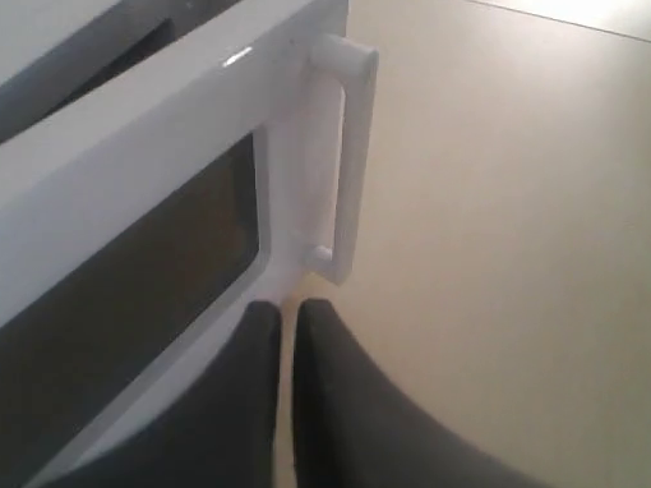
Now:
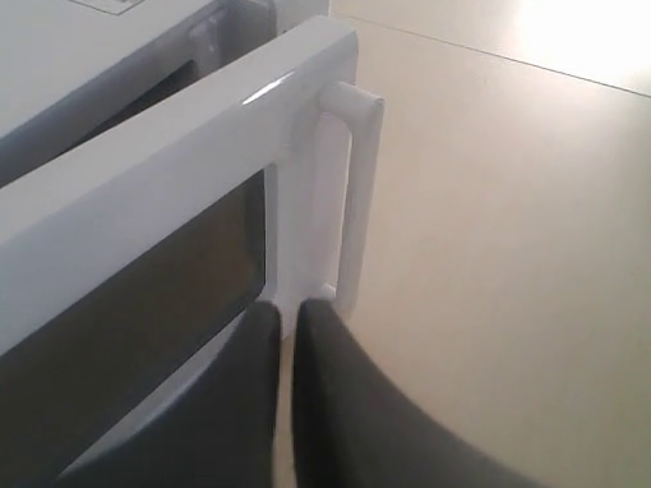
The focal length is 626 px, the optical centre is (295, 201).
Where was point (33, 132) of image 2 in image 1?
[2, 103]
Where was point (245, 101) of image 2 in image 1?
[228, 61]
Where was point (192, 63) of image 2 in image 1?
[169, 21]
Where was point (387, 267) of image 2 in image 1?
[381, 227]
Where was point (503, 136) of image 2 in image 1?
[493, 86]
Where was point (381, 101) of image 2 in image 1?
[374, 54]
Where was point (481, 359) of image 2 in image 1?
[481, 315]
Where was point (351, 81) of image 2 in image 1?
[342, 33]
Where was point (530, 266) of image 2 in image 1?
[526, 218]
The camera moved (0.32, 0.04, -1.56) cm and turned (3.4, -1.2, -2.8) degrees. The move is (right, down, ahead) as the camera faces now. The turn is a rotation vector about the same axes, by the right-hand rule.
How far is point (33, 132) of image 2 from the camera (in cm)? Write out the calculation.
Match in image 1: (2, 103)
Lens distortion: small
Without the rotation = (2, 103) rotated by (-3.4, 1.2, 2.8) degrees = (24, 128)
Disparity in x = 24 - 33 = -9 px, too small to triangulate
Estimated depth ≈ 27.9 cm
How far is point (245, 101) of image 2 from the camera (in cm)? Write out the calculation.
Match in image 1: (228, 61)
Lens distortion: small
Without the rotation = (228, 61) rotated by (-3.4, 1.2, 2.8) degrees = (248, 97)
Disparity in y = 97 - 101 = -4 px, too small to triangulate
Estimated depth ≈ 29.5 cm
